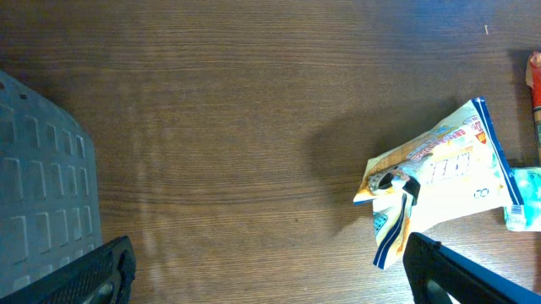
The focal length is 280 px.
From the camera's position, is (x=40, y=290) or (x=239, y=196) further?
(x=239, y=196)

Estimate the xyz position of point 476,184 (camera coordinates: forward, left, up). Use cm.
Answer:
(30.8, -23.2, -3.6)

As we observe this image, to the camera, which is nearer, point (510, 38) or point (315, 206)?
point (315, 206)

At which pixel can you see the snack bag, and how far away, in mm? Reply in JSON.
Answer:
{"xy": [439, 182], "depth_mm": 299}

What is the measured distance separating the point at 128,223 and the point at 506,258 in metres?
0.459

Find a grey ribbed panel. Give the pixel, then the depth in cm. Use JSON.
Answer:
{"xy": [42, 194], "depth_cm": 20.8}

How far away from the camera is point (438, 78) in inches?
14.17

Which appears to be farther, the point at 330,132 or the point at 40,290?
the point at 330,132

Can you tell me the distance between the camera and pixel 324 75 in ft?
1.136

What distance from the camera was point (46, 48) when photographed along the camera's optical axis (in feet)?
1.049

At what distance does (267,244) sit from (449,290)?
0.261 m

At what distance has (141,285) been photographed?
300 millimetres

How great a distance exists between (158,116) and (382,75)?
28.4 centimetres

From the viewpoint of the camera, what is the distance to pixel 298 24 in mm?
351

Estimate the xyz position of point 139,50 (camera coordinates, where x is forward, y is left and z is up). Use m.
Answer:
(0.329, 0.160, 0.124)

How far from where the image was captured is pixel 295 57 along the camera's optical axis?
1.135 ft

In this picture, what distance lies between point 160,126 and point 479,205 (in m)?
0.385

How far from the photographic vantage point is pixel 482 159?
302 mm

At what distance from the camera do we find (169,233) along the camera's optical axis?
309 mm
